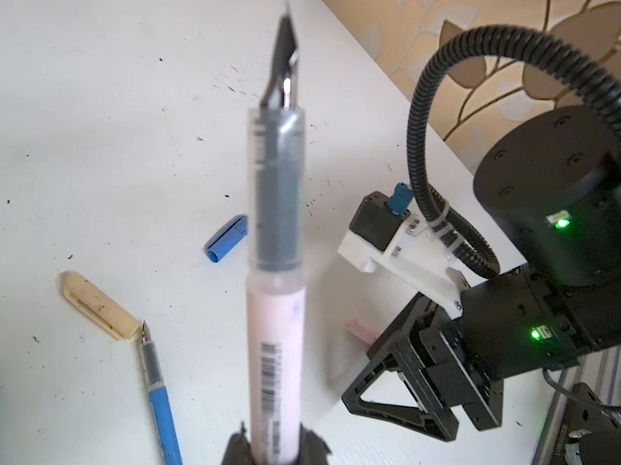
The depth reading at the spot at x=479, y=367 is 23.3 centimeters.
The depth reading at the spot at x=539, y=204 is 15.9 centimeters.
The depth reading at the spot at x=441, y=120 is 68.7 centimeters.
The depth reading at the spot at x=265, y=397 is 7.2 centimeters.
